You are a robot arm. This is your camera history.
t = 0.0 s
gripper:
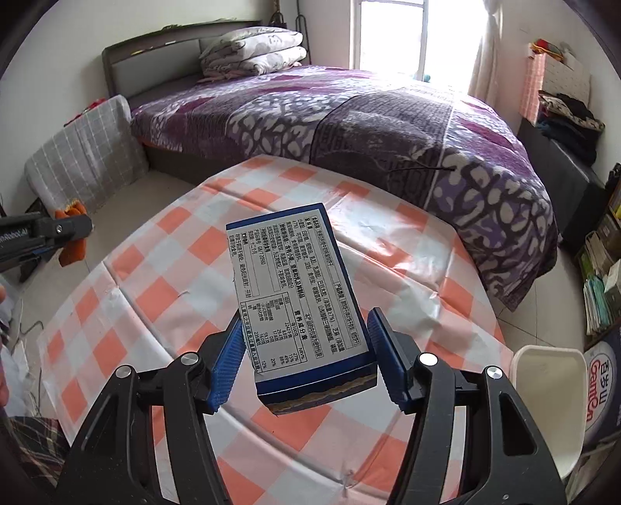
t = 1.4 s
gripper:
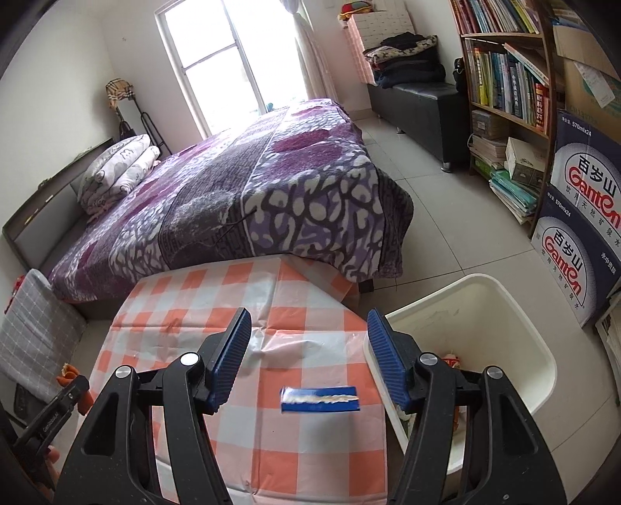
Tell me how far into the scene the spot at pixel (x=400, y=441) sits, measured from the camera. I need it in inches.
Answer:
6.9 inches
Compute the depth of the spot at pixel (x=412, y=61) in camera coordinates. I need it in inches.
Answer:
42.4 inches
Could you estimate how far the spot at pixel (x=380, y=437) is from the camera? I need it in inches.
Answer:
7.6 inches
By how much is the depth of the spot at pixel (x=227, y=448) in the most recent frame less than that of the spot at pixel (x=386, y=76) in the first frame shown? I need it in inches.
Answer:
37.1 inches
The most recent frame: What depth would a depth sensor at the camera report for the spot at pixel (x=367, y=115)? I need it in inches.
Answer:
79.8 inches
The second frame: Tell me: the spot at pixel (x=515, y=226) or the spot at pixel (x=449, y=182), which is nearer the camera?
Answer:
The spot at pixel (x=515, y=226)
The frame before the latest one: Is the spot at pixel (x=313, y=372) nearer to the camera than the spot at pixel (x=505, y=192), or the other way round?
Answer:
The spot at pixel (x=313, y=372)
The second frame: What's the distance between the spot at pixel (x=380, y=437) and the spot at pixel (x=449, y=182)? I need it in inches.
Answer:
41.7 inches
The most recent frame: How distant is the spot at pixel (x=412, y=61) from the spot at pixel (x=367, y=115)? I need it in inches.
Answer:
37.8 inches
